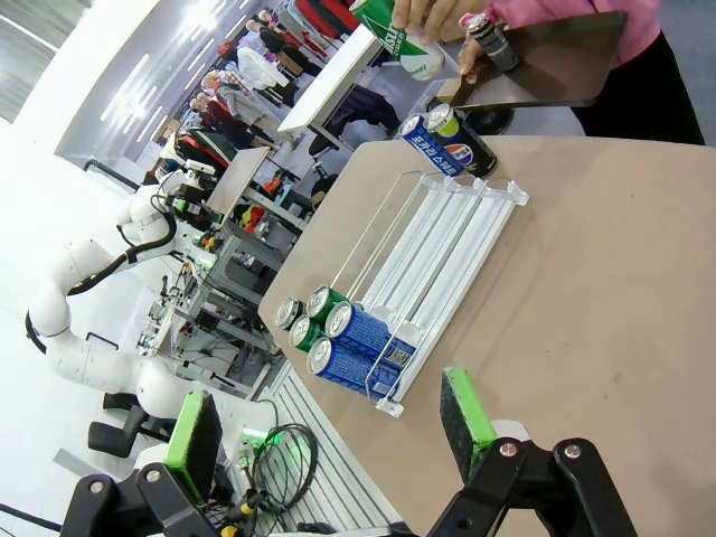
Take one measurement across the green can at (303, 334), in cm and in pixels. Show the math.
True span ≈ 4.9 cm
Endpoints: (293, 345), (316, 322)
Span in the image = √((316 − 293)² + (345 − 322)²) = 33 px
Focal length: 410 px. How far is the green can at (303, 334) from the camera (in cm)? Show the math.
Distance from the camera = focal length × true span ÷ span in the image = 410 × 4.9 ÷ 33 = 60.9 cm
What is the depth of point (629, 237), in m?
0.406
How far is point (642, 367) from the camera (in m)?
0.333
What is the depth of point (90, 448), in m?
2.556
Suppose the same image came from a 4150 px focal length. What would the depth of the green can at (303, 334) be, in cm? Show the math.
Distance from the camera = focal length × true span ÷ span in the image = 4150 × 4.9 ÷ 33 = 616.2 cm
